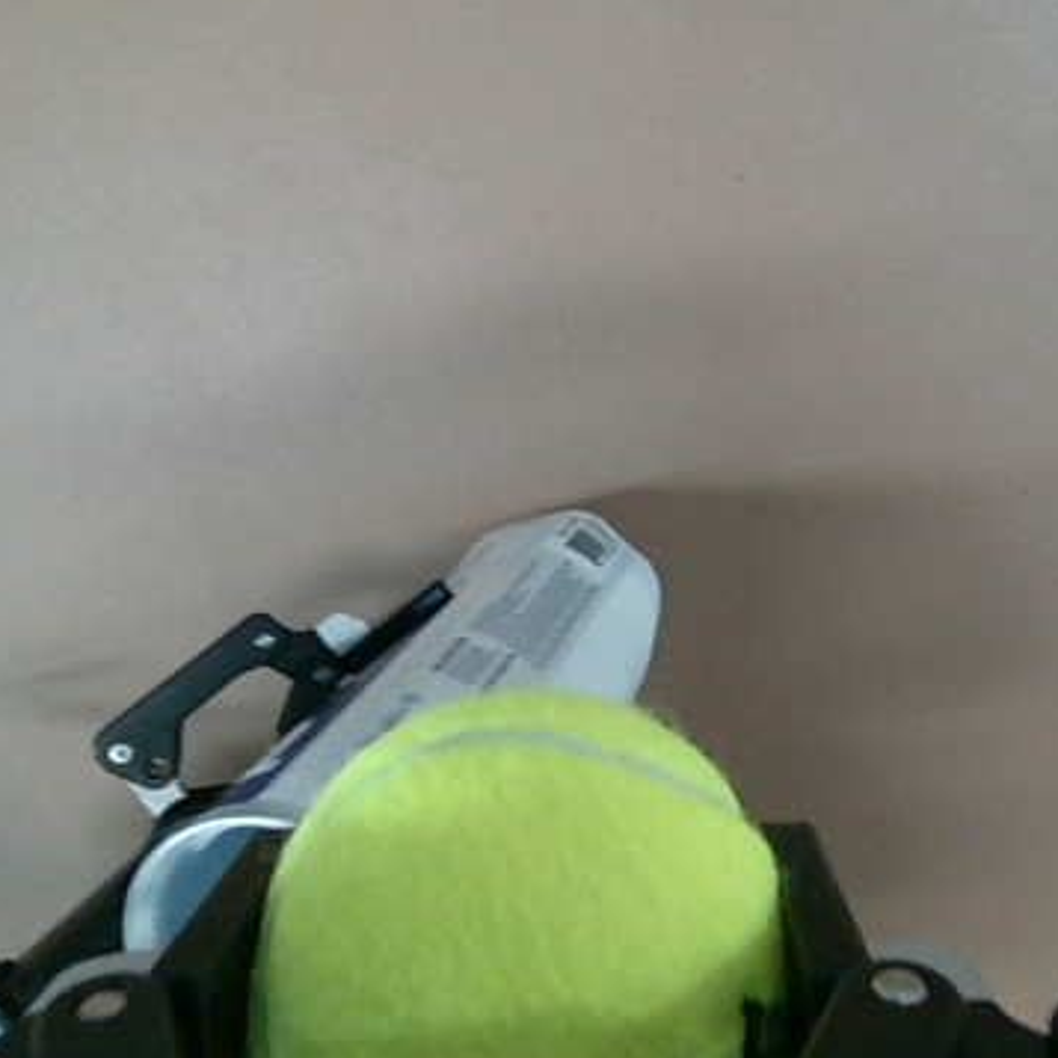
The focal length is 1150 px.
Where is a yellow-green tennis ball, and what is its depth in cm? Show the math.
Location: (520, 943)
Edge pixels: (265, 924), (777, 924)
Apparent size = 777 - 265 = 512 px
True size: about 5.4 cm
Depth = focal length * true size / apparent size = 1150 * 5.4 / 512 = 12.1 cm
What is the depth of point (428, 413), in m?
0.433
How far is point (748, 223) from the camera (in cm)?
38.8
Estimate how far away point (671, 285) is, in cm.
40.0
